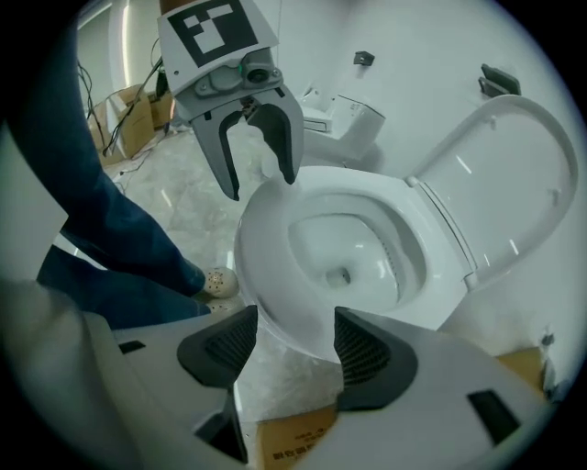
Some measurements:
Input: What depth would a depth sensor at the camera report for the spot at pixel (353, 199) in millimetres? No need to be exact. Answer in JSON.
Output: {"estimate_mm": 297}
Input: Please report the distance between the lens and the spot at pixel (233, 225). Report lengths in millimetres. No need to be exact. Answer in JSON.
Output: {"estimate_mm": 647}
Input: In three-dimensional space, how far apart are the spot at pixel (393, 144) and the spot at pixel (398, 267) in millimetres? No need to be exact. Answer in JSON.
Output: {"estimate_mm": 816}
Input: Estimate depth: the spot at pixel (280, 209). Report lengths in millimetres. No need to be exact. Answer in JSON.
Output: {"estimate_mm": 183}
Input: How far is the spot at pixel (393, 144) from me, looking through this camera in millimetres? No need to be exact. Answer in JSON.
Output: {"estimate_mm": 663}
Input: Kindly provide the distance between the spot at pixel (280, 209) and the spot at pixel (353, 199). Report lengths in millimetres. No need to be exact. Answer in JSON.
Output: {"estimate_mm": 200}
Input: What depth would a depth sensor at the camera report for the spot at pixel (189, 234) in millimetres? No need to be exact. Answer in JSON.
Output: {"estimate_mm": 559}
